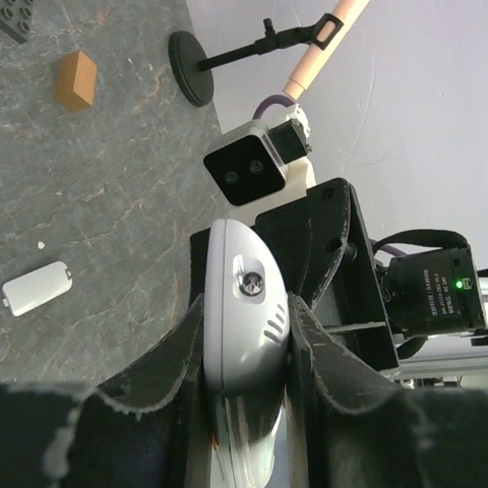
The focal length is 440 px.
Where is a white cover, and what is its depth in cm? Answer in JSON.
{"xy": [36, 288], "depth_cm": 35.4}
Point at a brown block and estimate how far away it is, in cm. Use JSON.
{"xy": [75, 79], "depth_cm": 41.0}
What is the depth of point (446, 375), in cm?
83.7
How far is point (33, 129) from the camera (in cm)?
38.3
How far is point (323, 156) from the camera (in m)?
0.790
